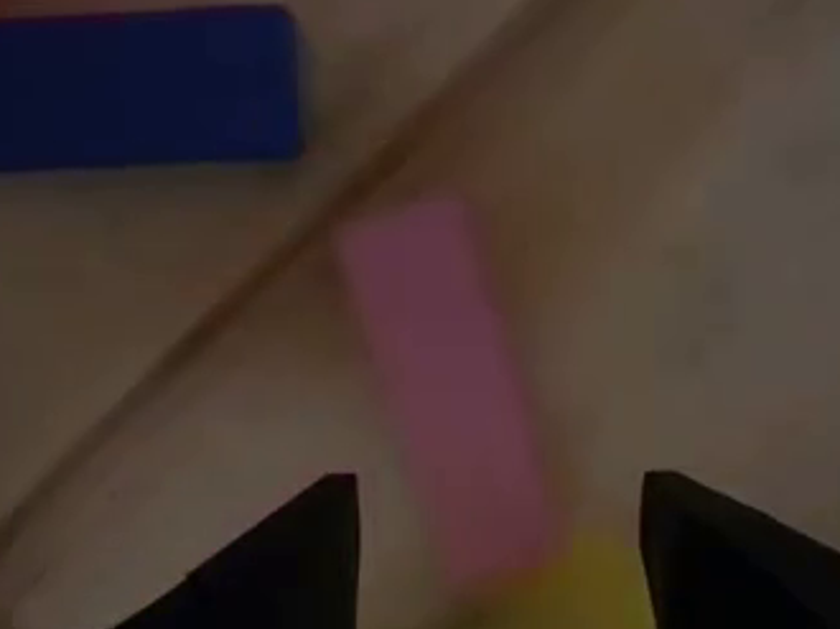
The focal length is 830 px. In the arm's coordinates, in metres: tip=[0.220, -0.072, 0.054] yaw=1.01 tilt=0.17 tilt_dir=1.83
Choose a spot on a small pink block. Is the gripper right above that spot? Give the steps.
Small pink block: pixel (451, 383)
Where the gripper would land: (446, 396)
Offset right in the image ≈ 0.001 m
Offset up in the image ≈ 0.002 m
Image right, in the arm's axes = (cos(yaw), sin(yaw)) = (cos(1.01), sin(1.01)) = (0.532, 0.847)
Image up, in the arm's axes = (-sin(yaw), cos(yaw)) = (-0.847, 0.532)
Move = offset right * image right + offset up * image up = 0.001 * (0.532, 0.847) + 0.002 * (-0.847, 0.532) = (-0.001, 0.002) m
Target = tip + move = (0.220, -0.072) + (-0.001, 0.002) = (0.219, -0.070) m
Distance to move = sqrt((-0.001)^2 + 0.002^2) = 0.002 m
Lined up (within 0.02 m)? 0.002 < 0.02, so yes
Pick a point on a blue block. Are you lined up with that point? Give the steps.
Blue block: pixel (133, 87)
Where the gripper would land: (446, 396)
Offset right in the image ≈ -0.055 m
Offset up in the image ≈ 0.058 m
Image right, in the arm's axes = (cos(yaw), sin(yaw)) = (cos(1.01), sin(1.01)) = (0.532, 0.847)
Image up, in the arm's axes = (-sin(yaw), cos(yaw)) = (-0.847, 0.532)
Move = offset right * image right + offset up * image up = -0.055 * (0.532, 0.847) + 0.058 * (-0.847, 0.532) = (-0.078, -0.016) m
Target = tip + move = (0.220, -0.072) + (-0.078, -0.016) = (0.142, -0.088) m
Distance to move = sqrt((-0.078)^2 + (-0.016)^2) = 0.080 m
Lined up (within 0.02 m)? 0.080 >= 0.02, so no
